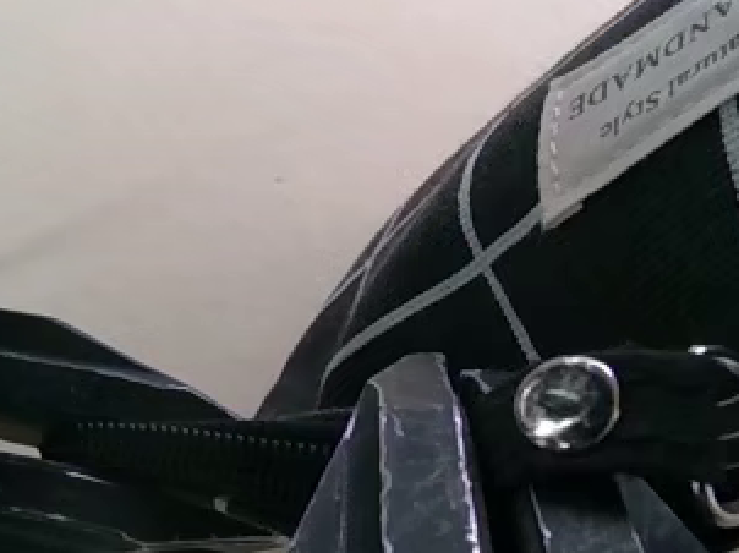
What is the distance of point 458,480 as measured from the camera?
7.1 cm

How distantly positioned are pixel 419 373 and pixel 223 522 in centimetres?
5.1

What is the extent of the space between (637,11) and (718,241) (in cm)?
4.0

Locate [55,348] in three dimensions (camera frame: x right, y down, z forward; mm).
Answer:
(-45, 10, 140)

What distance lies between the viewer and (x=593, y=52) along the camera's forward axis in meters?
0.13

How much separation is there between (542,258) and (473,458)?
4.4 centimetres

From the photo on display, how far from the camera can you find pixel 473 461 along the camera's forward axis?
0.07 metres

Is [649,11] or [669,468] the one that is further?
[649,11]

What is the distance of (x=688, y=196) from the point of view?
0.334 ft

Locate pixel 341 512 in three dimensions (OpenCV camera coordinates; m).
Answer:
(-0.002, 0.017, 0.069)

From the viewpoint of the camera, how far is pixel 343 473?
73 mm

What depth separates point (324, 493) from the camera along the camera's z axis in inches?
2.83

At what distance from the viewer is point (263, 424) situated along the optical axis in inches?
4.81

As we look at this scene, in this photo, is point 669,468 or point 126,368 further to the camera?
point 126,368

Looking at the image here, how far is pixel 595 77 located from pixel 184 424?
0.228ft

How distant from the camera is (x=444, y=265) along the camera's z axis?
13.2 cm

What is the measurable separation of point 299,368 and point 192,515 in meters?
0.04

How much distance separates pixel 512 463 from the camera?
7.5 cm

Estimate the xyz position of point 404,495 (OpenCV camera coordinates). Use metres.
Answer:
(0.003, 0.016, 0.069)
